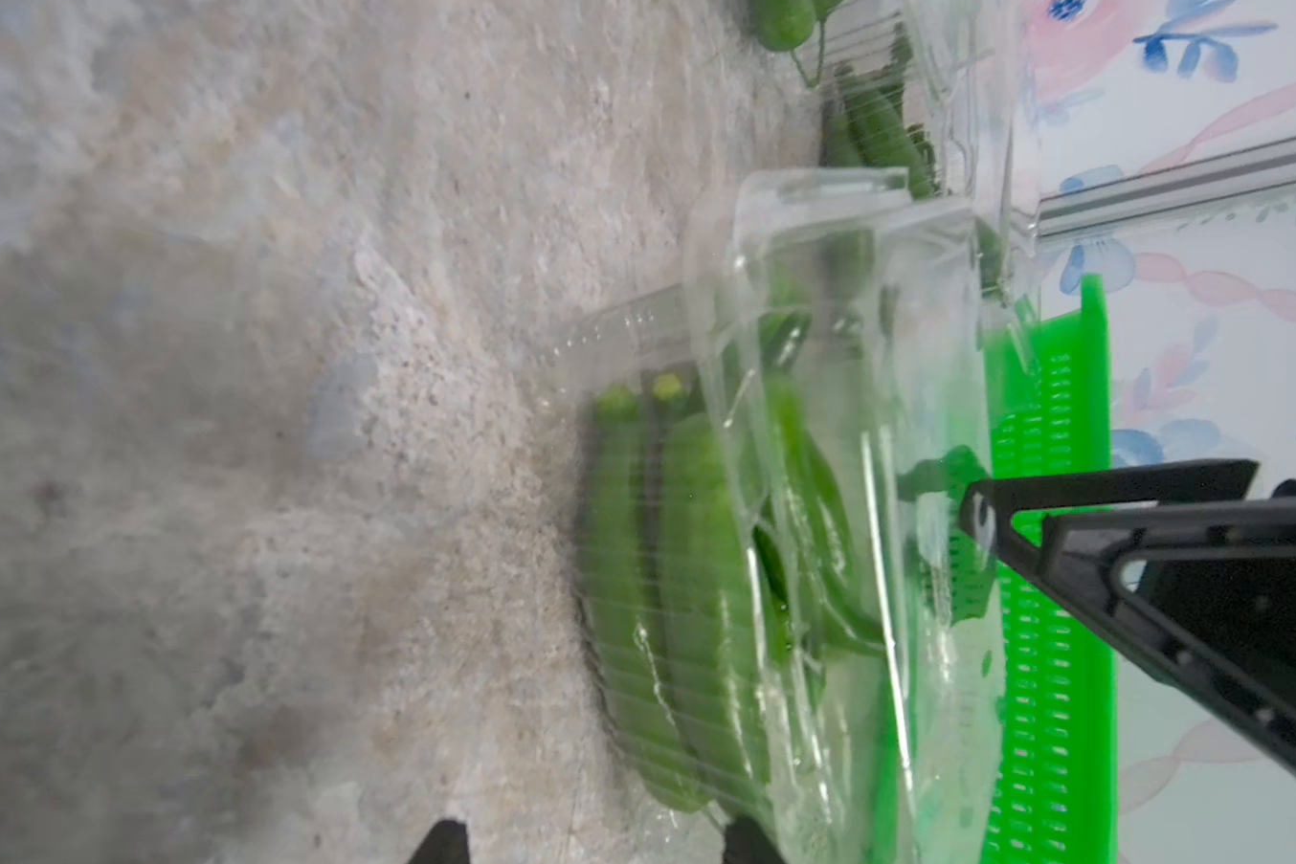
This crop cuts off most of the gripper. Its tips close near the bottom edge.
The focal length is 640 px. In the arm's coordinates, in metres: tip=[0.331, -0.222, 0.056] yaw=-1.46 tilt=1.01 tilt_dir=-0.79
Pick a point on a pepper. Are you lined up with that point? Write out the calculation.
Pepper: at (615, 592)
Spot straight below the gripper: (428, 776)
Error right in the image ≈ 0.037 m
Error up in the image ≈ 0.030 m
Image right, in the arm's axes = (cos(yaw), sin(yaw)) = (cos(-1.46), sin(-1.46)) = (0.111, -0.994)
Image up, in the arm's axes = (-sin(yaw), cos(yaw)) = (0.994, 0.111)
Move = error right · image right + error up · image up = 0.037 · (0.111, -0.994) + 0.030 · (0.994, 0.111) = (0.034, -0.033) m
Goal = tip + move = (0.331, -0.222) + (0.034, -0.033) = (0.365, -0.255) m
Distance to move = √(0.034² + (-0.033)²) = 0.047 m
Lined up (within 0.02 m)? 0.047 ≥ 0.02, so no
